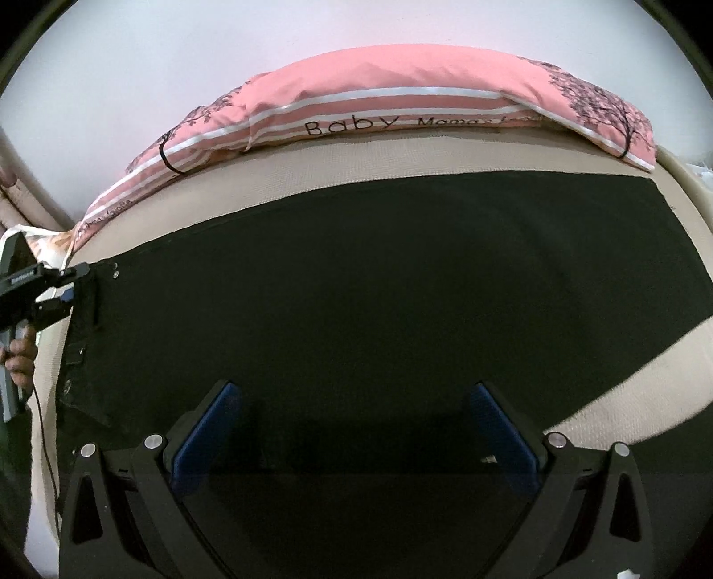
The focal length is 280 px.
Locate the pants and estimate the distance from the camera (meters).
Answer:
[378,285], 0.161 meters

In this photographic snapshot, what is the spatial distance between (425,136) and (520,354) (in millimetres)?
224

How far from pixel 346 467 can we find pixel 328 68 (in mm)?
316

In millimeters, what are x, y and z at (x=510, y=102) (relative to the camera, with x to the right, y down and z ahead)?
(149, -192, 179)

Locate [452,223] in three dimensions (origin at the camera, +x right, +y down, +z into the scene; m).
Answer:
(0.067, -0.054, 0.175)

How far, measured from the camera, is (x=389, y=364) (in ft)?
0.457

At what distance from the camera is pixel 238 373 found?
0.147 meters

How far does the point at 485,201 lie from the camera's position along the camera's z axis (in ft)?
0.589

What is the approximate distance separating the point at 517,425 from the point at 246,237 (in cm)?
21.5

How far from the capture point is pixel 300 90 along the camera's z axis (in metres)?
0.197

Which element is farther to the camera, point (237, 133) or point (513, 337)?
point (237, 133)

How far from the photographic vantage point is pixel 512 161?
0.202 meters

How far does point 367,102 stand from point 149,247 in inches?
10.55

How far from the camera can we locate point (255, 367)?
148 millimetres

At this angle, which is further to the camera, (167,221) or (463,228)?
(167,221)

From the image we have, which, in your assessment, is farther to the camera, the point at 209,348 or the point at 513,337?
the point at 209,348

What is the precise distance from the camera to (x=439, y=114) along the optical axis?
0.210m

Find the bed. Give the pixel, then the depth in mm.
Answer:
(312, 173), 231 mm

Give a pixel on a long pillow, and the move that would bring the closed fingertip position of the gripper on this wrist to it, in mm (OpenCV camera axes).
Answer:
[378, 107], offset (21, -218, 79)

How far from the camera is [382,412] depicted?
0.129 m
